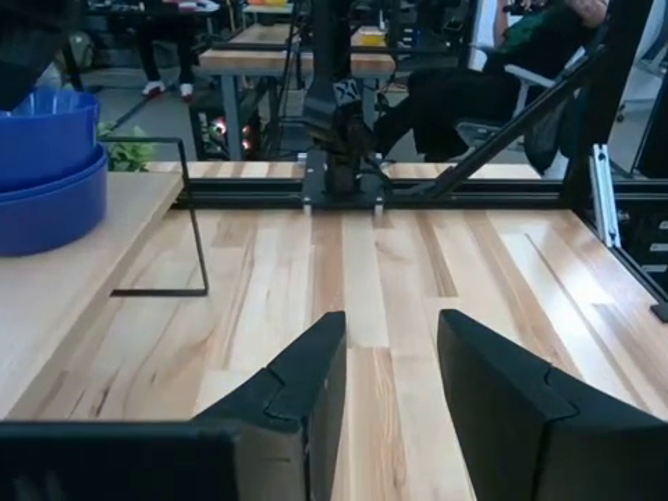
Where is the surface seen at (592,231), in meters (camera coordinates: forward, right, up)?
(0.642, 0.380, 0.028)

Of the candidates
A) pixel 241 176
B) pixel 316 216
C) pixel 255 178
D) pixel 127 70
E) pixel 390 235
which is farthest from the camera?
pixel 127 70

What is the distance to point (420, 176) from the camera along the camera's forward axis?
0.807 meters

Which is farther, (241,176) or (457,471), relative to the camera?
(241,176)

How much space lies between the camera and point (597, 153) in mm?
635

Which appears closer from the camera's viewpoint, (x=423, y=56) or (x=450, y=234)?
(x=450, y=234)

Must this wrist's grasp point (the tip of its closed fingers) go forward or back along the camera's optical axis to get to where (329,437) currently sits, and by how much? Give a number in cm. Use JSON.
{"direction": "back", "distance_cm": 3.2}

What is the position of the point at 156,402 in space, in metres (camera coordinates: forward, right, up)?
(0.397, -0.154, -0.133)

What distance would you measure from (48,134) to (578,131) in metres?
0.641

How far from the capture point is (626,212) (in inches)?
27.15

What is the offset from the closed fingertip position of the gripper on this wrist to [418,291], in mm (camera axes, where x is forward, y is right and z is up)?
(419, 85, -28)

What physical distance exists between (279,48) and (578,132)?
5.597 feet

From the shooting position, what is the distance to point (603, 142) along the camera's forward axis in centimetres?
63.4

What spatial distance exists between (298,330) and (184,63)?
4202mm

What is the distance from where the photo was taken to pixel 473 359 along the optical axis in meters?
0.081

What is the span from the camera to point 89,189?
332 millimetres

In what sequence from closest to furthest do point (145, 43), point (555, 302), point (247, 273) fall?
point (555, 302)
point (247, 273)
point (145, 43)

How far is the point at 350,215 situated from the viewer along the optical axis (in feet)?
2.270

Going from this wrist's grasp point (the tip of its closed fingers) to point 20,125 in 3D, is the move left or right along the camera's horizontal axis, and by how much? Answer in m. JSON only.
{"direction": "left", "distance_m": 0.207}

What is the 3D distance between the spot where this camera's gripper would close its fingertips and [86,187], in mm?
297

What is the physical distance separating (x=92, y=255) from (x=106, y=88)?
167.43 inches

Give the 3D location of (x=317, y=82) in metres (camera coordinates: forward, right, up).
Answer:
(0.589, -0.020, 0.218)

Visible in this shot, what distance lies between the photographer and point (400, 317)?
48.7 cm

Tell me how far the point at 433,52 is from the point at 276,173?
1746 millimetres

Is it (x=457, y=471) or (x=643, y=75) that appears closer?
(x=457, y=471)

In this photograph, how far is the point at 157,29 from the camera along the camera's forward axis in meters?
4.025

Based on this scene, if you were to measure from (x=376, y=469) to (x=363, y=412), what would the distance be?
0.053 meters
